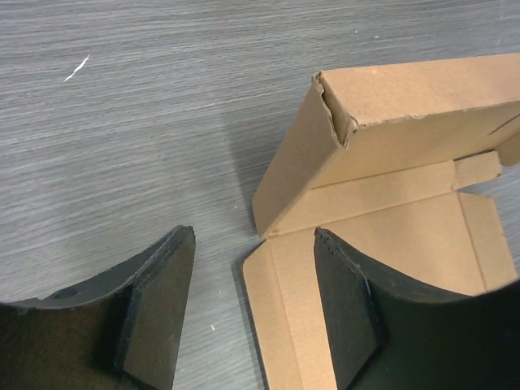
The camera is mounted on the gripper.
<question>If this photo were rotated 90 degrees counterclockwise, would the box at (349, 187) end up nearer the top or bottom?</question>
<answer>Top.</answer>
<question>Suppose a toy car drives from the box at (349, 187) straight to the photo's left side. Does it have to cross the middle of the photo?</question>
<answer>Yes.</answer>
